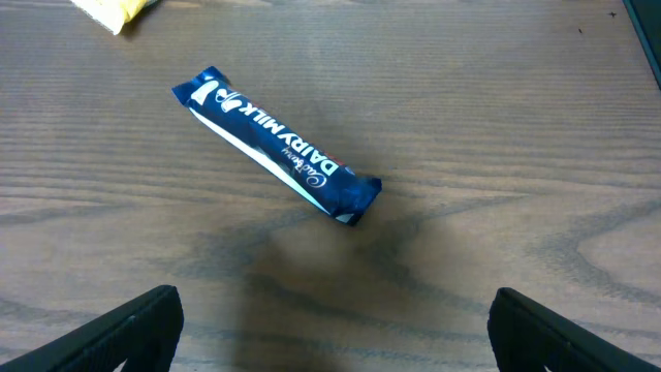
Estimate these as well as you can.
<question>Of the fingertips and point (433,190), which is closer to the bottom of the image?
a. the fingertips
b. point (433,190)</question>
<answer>a</answer>
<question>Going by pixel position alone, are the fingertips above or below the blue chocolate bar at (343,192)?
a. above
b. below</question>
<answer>b</answer>
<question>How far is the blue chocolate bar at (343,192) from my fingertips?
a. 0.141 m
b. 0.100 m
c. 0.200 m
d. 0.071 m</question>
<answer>b</answer>
